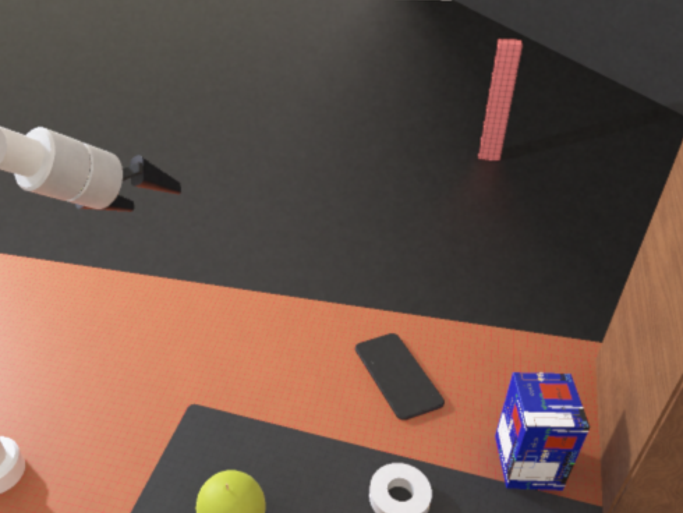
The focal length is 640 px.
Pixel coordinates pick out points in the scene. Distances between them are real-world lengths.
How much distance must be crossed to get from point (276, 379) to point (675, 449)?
0.492 m

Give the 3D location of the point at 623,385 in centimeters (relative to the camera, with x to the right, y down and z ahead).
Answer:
(32.9, 15.3, 79.3)

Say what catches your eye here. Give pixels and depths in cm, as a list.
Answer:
- phone (399, 377): 92.1 cm
- box (540, 431): 72.5 cm

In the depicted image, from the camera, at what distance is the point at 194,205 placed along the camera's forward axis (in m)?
2.716

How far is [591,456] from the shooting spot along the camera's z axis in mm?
839

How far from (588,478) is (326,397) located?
1.116ft

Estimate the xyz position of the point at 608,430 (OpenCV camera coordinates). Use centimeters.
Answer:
(32.5, 21.4, 82.3)

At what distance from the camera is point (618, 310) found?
2.910 feet

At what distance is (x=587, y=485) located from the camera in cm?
80.7

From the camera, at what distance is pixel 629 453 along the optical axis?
721mm

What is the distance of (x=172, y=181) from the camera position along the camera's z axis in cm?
74.9

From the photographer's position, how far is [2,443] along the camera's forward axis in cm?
76.3

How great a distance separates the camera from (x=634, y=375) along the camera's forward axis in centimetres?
75.5
